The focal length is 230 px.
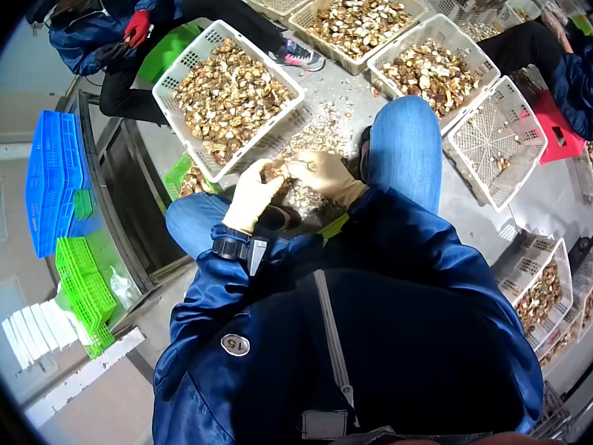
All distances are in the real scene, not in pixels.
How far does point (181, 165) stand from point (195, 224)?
21.24 inches

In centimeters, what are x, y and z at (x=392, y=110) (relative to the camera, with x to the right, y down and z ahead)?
(16.4, -19.4, 33.6)

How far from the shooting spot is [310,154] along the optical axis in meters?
0.41

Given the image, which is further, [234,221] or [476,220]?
[476,220]

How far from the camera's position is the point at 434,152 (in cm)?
32.0

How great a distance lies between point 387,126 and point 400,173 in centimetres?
8.7

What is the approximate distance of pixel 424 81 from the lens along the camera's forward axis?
1.980ft

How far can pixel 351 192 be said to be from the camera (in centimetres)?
36.6

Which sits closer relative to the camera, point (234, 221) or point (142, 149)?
point (234, 221)

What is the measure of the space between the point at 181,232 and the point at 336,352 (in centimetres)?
42.7

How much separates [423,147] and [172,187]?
964mm

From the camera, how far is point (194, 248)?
0.47 metres

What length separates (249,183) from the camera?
0.41 m

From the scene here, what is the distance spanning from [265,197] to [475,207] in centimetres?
83.6

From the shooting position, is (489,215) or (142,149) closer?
(489,215)

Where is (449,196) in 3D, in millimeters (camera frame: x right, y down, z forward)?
(594, -99, 740)

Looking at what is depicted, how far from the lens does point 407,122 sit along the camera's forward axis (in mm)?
315

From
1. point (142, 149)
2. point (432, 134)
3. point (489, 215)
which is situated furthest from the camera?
point (142, 149)

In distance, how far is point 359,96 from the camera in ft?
2.46

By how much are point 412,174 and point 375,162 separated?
0.271ft

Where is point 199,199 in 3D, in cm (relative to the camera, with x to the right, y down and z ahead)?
(-22.6, -5.1, 49.4)

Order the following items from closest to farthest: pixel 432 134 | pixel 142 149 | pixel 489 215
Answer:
1. pixel 432 134
2. pixel 489 215
3. pixel 142 149

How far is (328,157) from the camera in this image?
1.267ft
